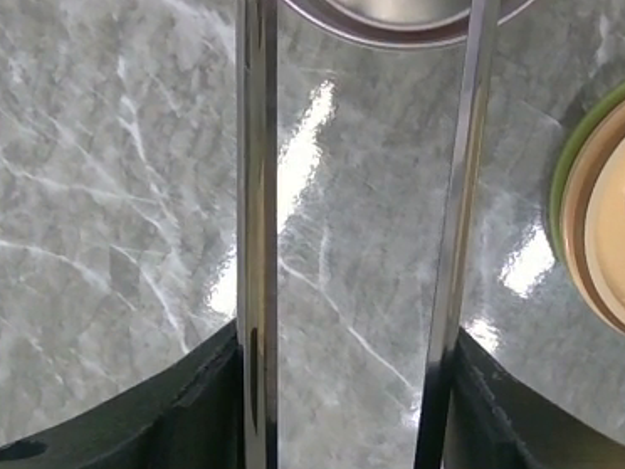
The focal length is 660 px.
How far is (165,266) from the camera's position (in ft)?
0.98

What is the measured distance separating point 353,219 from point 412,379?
0.260 ft

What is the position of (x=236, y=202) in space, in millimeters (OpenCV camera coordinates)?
(-32, -13, 286)

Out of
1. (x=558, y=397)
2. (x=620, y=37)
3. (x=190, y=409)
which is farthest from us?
(x=558, y=397)

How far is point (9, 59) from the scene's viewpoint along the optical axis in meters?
0.28

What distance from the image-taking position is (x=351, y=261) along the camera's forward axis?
286mm

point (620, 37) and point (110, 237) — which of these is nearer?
point (620, 37)

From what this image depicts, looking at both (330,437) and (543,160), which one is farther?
(330,437)

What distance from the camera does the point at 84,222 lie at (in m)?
0.30

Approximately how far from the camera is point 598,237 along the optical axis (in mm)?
243

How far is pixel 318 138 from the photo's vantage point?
10.82 inches

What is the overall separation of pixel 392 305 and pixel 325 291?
30 millimetres

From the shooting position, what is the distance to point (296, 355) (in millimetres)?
301

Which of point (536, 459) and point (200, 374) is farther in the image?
point (200, 374)

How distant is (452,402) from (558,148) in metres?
0.18

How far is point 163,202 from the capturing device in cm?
29.0

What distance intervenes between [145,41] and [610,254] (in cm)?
20.3

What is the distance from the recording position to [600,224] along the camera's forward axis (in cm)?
24.2

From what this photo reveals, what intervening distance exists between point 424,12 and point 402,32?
0.01 m

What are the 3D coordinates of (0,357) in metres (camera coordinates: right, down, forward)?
(-0.145, 0.058, 0.320)

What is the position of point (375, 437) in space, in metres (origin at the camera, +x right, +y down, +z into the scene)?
(0.030, 0.096, 0.307)

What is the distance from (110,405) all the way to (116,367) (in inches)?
9.02

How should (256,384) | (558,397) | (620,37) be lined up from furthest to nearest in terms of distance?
1. (558,397)
2. (620,37)
3. (256,384)
